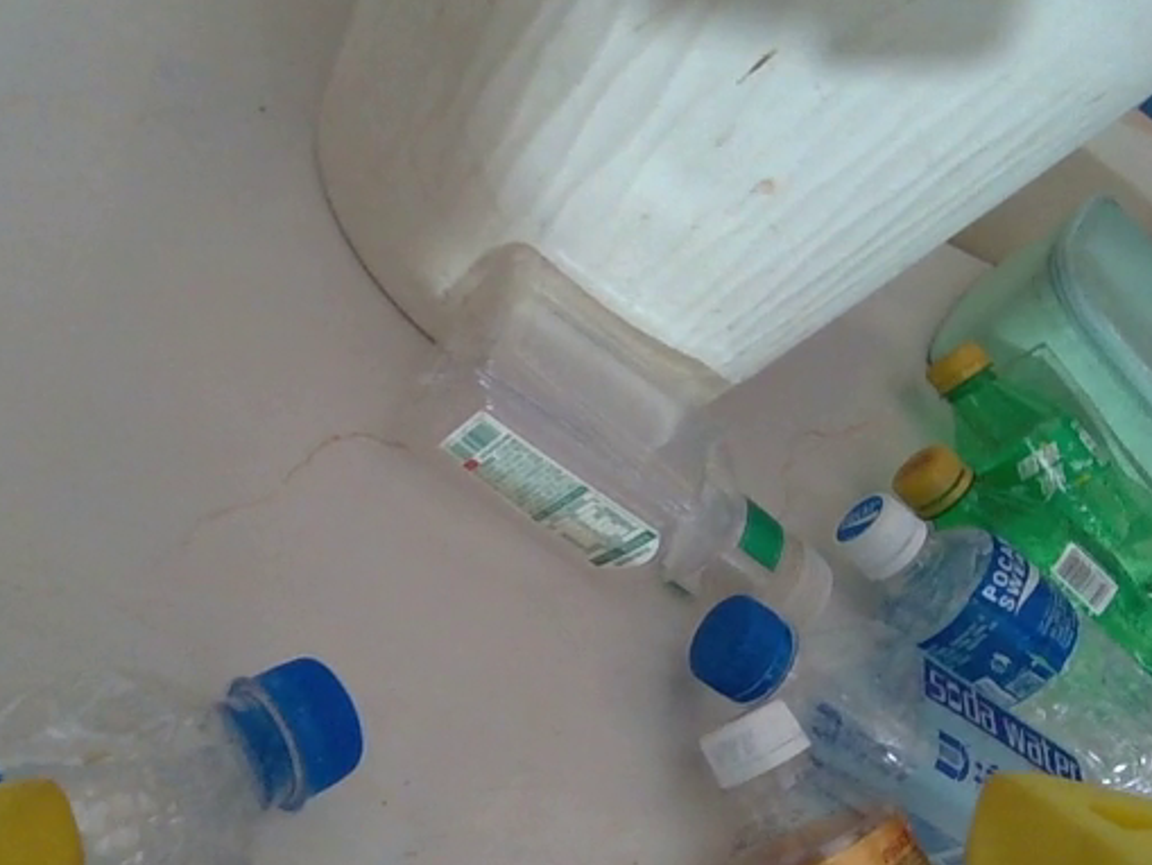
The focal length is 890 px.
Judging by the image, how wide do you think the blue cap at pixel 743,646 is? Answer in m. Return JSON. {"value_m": 0.032}
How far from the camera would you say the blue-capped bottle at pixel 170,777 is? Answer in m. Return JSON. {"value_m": 0.163}
